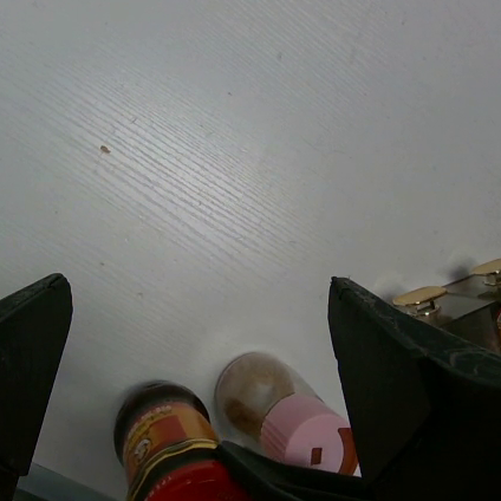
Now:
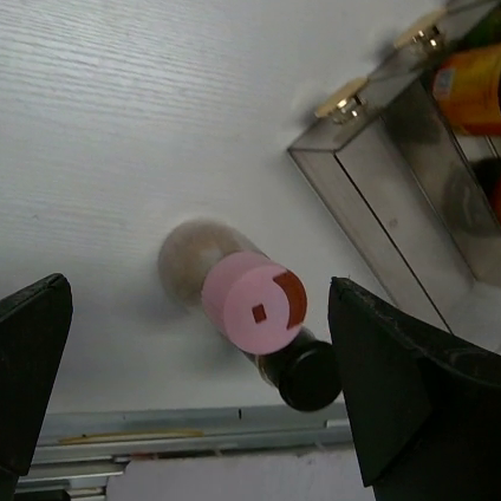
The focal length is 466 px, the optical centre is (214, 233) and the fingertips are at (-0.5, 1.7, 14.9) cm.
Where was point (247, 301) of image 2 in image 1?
[310, 441]
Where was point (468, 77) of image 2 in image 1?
out of view
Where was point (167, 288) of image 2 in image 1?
[218, 404]
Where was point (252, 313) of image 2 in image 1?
[310, 454]
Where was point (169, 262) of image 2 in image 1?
[229, 381]
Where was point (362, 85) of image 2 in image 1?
[439, 294]
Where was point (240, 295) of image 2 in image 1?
[305, 434]
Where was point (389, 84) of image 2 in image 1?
[460, 301]
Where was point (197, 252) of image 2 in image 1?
[256, 381]
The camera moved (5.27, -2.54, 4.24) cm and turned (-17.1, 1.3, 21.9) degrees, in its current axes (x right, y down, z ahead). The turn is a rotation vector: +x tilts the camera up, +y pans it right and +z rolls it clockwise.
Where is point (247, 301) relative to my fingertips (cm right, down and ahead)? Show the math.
In image 1: (310, 441)
Lens distortion: small
Without the rotation = (310, 441) rotated by (17.1, -1.3, -21.9) degrees = (333, 249)
Disparity in x = 333 - 247 = 86 px
Pixels from centre = 333 - 214 = 119 px
Depth = (focal length * move right - pixels from centre * move ahead) / disparity = (466 * 5.27 - 119 * 4.24) / 86 = (2455.82 - 504.56) / 86 = 1951.26 / 86 = 22.7 cm
Right of the camera = (x - centre x) * depth / focal length = (247 - 214) * 22.7 / 466 = 1.6 cm
Down from the camera = (y - centre y) * depth / focal length = (301 - 233) * 22.7 / 466 = 3.3 cm
From the fingertips = (right, down, depth) - fingertips = (1.6, 3.3, 22.7) - (-0.5, 1.7, 14.9) = (2.1, 1.6, 7.8) cm
Between the fingers? no
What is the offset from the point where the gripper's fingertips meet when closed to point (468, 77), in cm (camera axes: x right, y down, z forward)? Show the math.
In image 1: out of view, so can't triangulate
Estimated depth ~ 28.9 cm
Right of the camera ~ 16.0 cm
Down from the camera ~ -9.8 cm
From the fingertips = (right, down, depth) - fingertips = (16.0, -9.8, 28.9) - (-0.5, 1.7, 14.9) = (16.5, -11.5, 14.0) cm
Between the fingers? no
